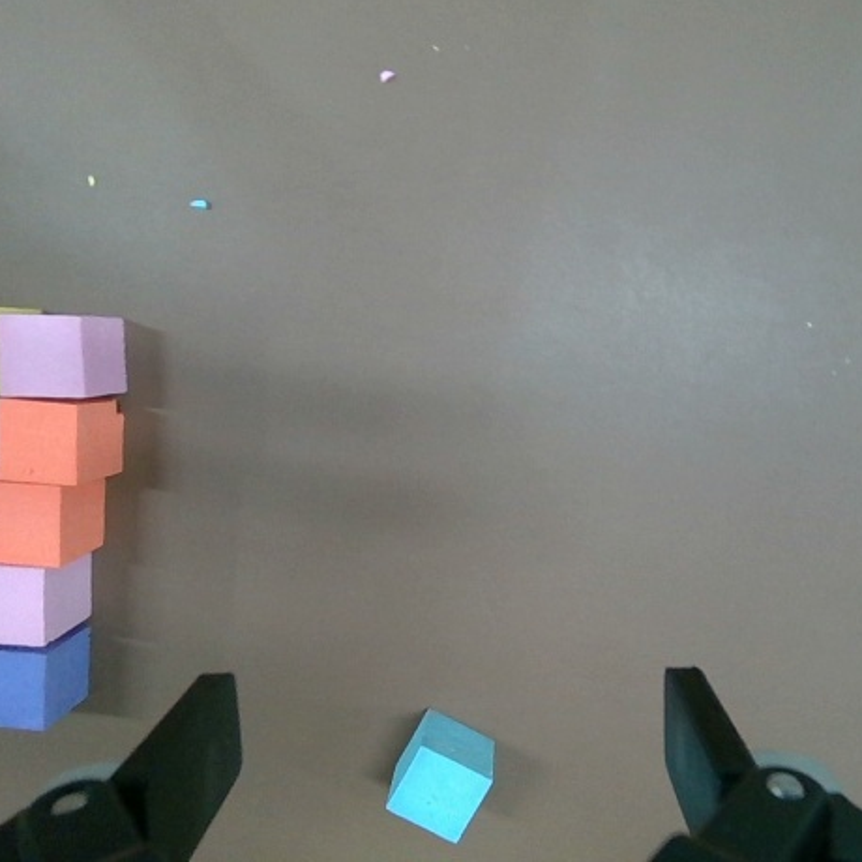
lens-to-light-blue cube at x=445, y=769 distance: 21.3 in
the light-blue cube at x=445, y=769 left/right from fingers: left 1.1 in
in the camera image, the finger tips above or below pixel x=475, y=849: above
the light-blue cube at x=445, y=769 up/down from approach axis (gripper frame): down 9.7 in
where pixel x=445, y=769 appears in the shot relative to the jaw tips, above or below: below
